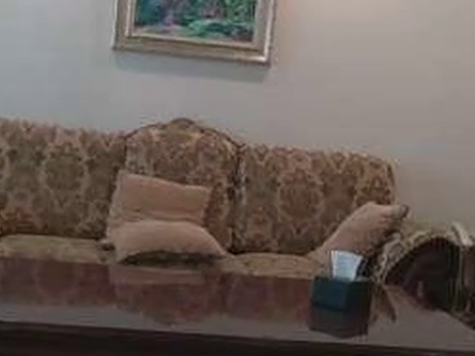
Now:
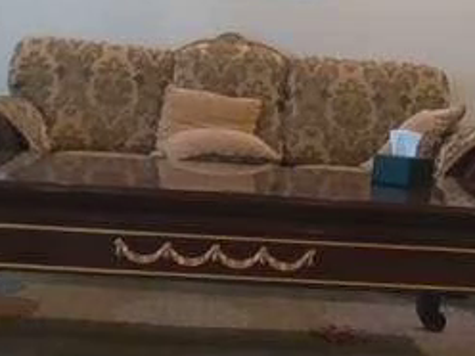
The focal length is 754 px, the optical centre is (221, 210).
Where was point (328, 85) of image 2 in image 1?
[277, 174]
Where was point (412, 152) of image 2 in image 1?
[352, 273]
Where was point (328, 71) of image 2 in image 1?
[277, 161]
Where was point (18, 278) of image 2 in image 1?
out of view
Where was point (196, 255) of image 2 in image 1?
out of view
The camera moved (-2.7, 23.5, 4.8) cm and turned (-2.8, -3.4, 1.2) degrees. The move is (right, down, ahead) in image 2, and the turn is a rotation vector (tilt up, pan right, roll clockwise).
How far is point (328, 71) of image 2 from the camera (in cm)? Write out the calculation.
In image 1: (277, 161)
Lens distortion: small
Without the rotation = (277, 161) rotated by (2.8, 3.4, -1.2) degrees = (321, 122)
Parallax in y = 122 - 71 = 51 px
Pixels from centre = 122 - 210 = -88 px
Depth = (focal length * move down - pixels from centre * move ahead) / parallax = (754 * 23.5 - (-88) * 4.8) / 51 = (17719 - (-422.4)) / 51 = 18141.4 / 51 = 355.7 cm
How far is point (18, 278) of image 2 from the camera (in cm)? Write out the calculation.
In image 1: out of view, so can't triangulate
Depth by eye ≈ 276.5 cm
